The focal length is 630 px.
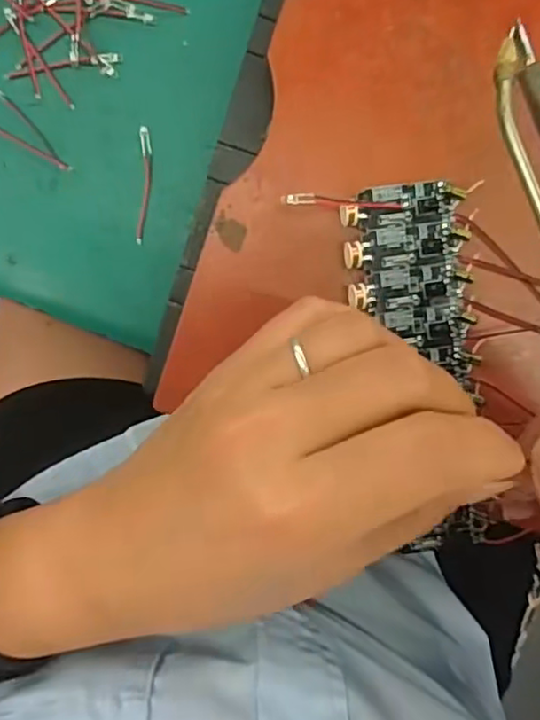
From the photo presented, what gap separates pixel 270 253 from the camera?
244 millimetres

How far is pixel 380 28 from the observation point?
0.235 metres

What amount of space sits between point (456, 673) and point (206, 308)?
269mm

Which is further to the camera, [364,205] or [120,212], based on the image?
[120,212]

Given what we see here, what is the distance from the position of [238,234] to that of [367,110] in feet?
0.223

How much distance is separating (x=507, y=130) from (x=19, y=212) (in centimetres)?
19.9

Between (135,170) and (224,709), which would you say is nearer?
(224,709)

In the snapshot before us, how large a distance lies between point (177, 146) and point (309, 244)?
76mm

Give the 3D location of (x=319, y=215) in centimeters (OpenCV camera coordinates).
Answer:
(1.9, -5.6, 24.3)

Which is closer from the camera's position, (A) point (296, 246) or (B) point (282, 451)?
(B) point (282, 451)

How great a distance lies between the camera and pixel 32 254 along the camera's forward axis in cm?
27.1

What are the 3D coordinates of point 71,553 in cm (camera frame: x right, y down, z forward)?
(-6.4, 6.2, 20.2)

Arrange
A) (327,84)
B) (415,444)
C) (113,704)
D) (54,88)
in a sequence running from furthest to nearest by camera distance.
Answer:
(54,88)
(327,84)
(113,704)
(415,444)

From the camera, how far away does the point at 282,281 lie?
247 millimetres

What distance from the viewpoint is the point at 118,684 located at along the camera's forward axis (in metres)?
0.216

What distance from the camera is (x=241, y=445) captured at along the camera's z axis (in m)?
0.163

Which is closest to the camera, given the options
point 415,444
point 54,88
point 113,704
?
point 415,444

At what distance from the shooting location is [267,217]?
0.790ft

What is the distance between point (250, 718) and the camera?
0.691ft

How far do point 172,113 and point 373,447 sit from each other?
0.594ft

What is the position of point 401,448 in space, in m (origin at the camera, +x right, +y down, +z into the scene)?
(0.031, 0.021, 0.156)

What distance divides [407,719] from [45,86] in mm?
286

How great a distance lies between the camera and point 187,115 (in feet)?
0.874
